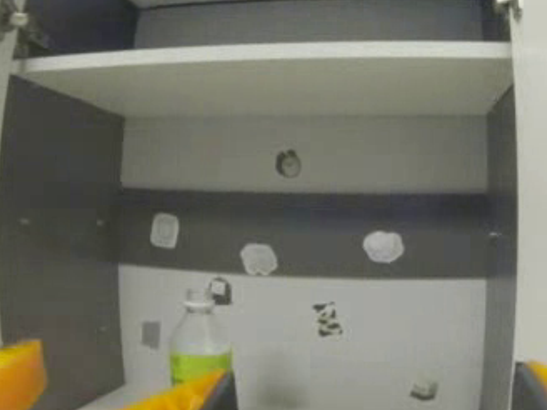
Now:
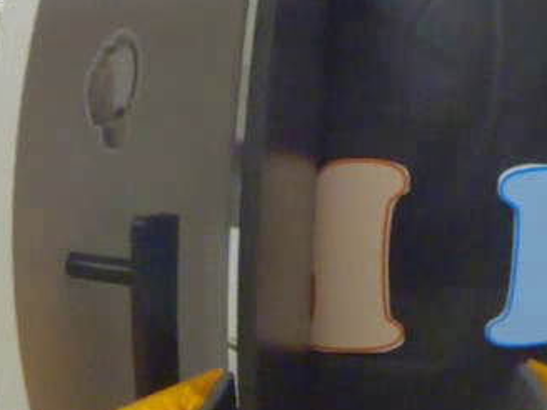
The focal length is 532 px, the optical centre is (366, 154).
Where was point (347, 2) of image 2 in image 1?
hidden
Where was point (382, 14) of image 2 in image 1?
hidden
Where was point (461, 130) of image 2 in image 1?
out of view
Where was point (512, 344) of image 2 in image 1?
out of view
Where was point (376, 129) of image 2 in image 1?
hidden
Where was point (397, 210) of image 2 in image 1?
out of view
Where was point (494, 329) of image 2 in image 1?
out of view
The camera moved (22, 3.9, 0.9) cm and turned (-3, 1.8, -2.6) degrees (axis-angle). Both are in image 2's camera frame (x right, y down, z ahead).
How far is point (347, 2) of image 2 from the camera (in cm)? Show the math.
Match in image 1: hidden, so can't triangulate
Depth by eye ≈ 74.5 cm
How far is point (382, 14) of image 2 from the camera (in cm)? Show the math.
Match in image 1: hidden, so can't triangulate
Depth by eye ≈ 74.5 cm
